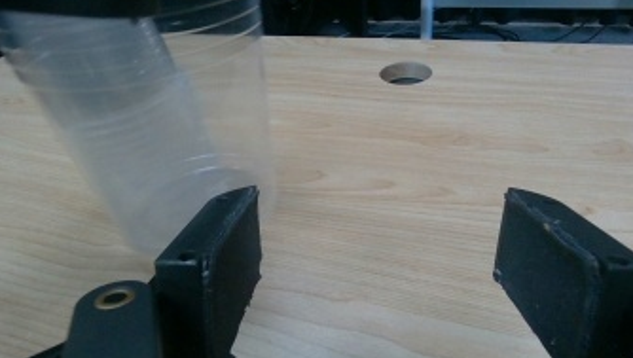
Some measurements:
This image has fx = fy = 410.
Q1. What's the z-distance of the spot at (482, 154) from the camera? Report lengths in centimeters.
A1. 28.4

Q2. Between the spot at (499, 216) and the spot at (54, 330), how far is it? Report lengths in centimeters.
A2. 25.2

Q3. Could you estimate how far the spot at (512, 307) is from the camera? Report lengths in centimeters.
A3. 18.9

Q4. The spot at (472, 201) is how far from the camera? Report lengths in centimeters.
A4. 24.9

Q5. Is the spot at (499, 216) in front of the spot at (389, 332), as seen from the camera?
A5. nope

